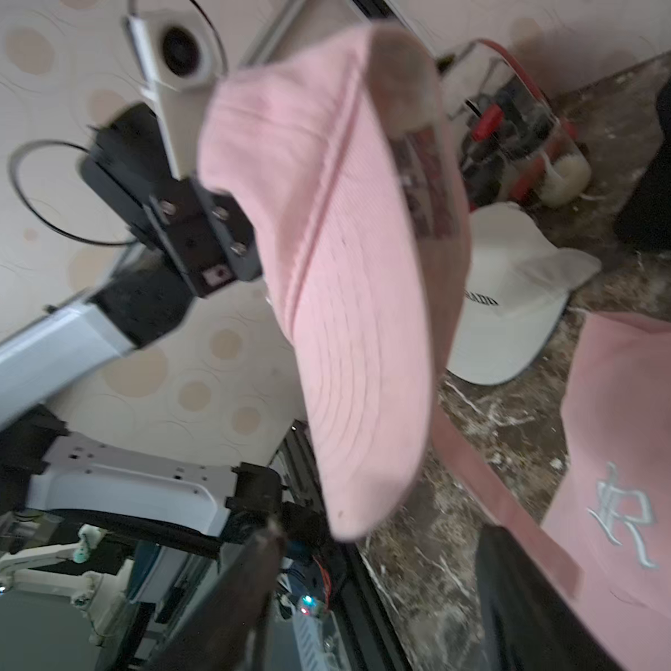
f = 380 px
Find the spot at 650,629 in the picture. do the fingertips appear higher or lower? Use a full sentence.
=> The fingertips are higher in the picture.
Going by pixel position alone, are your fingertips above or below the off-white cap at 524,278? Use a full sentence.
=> In the photo, the fingertips are below the off-white cap at 524,278.
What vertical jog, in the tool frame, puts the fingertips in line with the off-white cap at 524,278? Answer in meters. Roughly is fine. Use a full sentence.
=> The up/down offset of the off-white cap at 524,278 from the tool axis, in the gripper's own frame, is 0.03 m down.
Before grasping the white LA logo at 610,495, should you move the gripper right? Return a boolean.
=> true
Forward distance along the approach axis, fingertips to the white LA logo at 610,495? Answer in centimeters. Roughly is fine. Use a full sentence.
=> Along the gripper's pointing direction, the white LA logo at 610,495 lies ahead of the fingertips by 9 cm.
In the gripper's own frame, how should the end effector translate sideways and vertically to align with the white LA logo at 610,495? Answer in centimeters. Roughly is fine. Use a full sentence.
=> In gripper coordinates, pointing the fingers straight at the white LA logo at 610,495 calls for a shift of 13 cm right and 8 cm down.
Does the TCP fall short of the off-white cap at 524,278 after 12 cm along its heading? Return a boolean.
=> true
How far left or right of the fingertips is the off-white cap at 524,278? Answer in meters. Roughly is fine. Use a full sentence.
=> For the fingers to line up with the off-white cap at 524,278, the hand should shift 0.14 m right.
